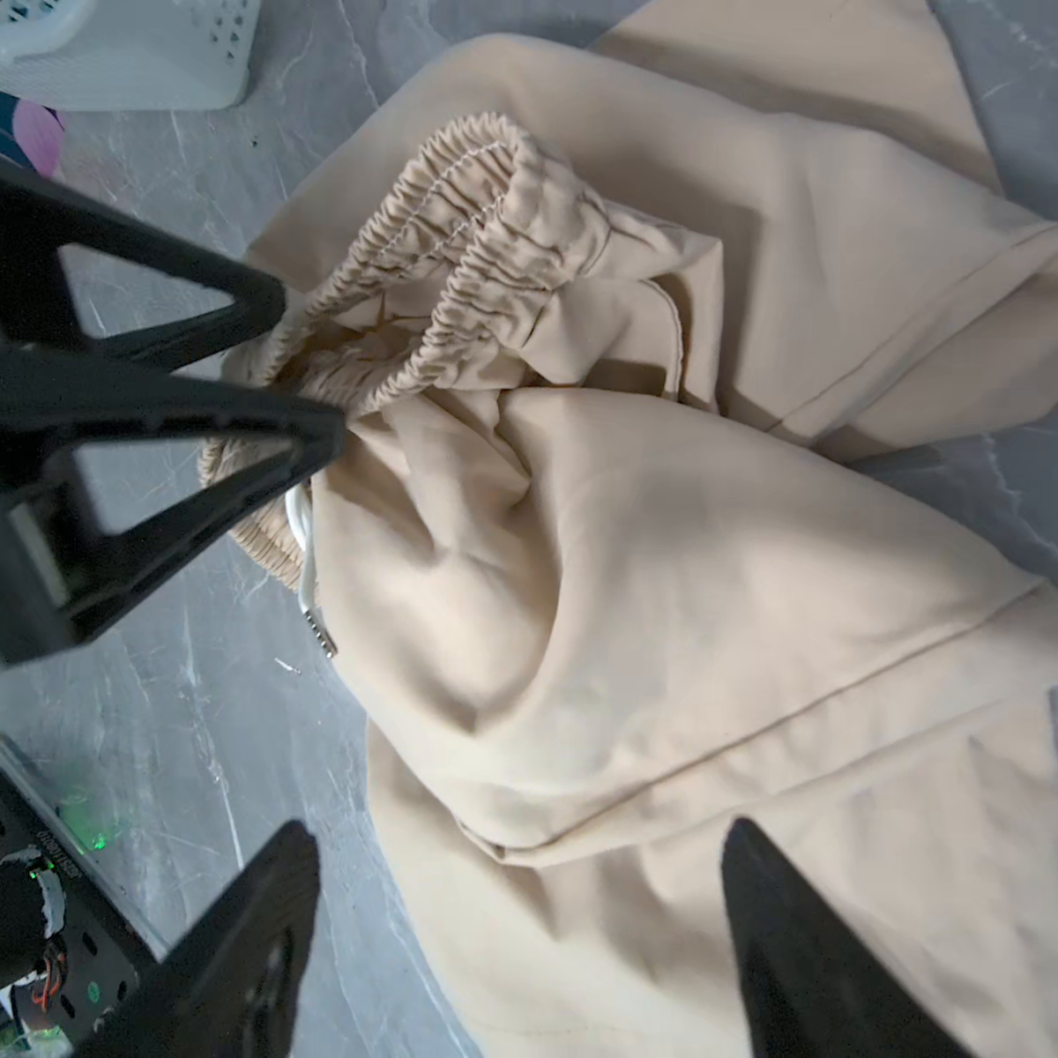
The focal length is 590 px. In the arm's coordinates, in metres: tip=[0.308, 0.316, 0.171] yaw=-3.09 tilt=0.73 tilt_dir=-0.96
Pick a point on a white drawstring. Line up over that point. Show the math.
White drawstring: pixel (304, 540)
Where the gripper would land: (644, 724)
Gap right in the picture: about -0.108 m
Gap up in the picture: about 0.056 m
Picture right, in the arm's axes = (cos(yaw), sin(yaw)) = (cos(-3.09), sin(-3.09)) = (-0.999, -0.052)
Picture up, in the arm's axes = (-sin(yaw), cos(yaw)) = (0.052, -0.999)
Move = gap right * picture right + gap up * picture up = -0.108 * (-0.999, -0.052) + 0.056 * (0.052, -0.999) = (0.111, -0.050) m
New position = tip + move = (0.308, 0.316) + (0.111, -0.050) = (0.419, 0.266) m
Distance to move = sqrt(0.111^2 + (-0.050)^2) = 0.122 m
Lined up before moving (within 0.02 m)? 0.122 >= 0.02, so no
